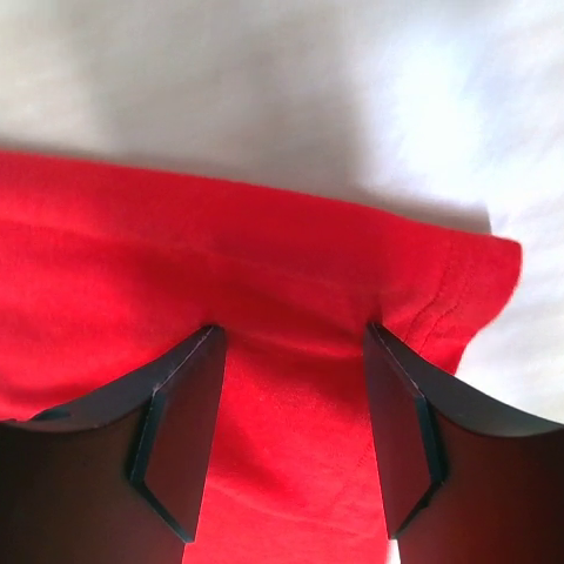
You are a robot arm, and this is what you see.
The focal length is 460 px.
Compared with the fingertips, the red cloth near (68, 269) sits off to the side by 7 cm left.
